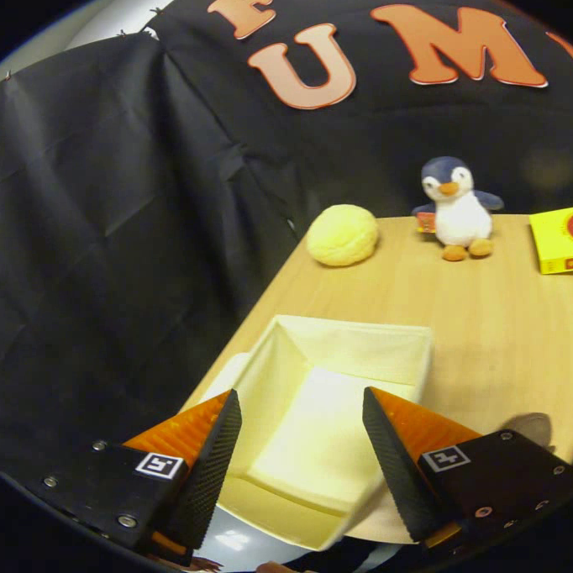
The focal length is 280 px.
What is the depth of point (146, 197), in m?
0.78
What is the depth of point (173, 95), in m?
0.72
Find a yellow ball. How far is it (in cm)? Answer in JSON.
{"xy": [343, 235], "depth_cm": 57.0}
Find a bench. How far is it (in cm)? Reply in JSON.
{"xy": [506, 339], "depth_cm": 32.4}
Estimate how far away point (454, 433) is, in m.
0.08
